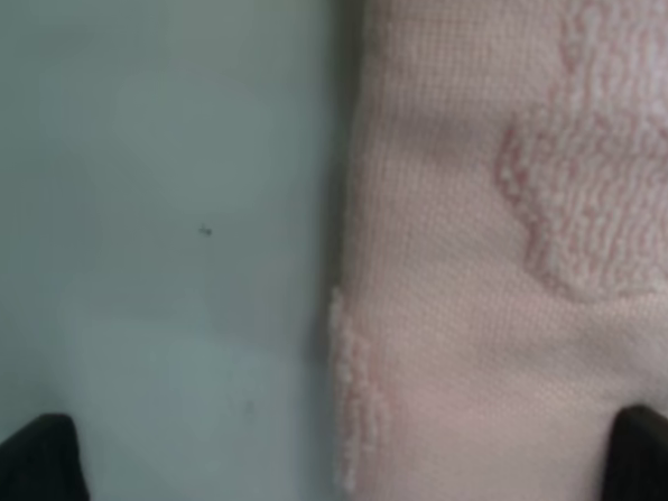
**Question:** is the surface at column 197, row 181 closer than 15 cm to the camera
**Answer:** Yes.

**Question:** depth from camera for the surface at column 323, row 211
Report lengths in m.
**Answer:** Approx. 0.106 m.

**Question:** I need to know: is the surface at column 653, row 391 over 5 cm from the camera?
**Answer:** Yes.

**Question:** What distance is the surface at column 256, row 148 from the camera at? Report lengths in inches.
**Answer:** Approx. 4.0 in.

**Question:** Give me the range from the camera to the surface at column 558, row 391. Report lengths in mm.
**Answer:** Approx. 112 mm.

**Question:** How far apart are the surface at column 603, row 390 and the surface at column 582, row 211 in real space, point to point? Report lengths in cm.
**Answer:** Approx. 3.3 cm.

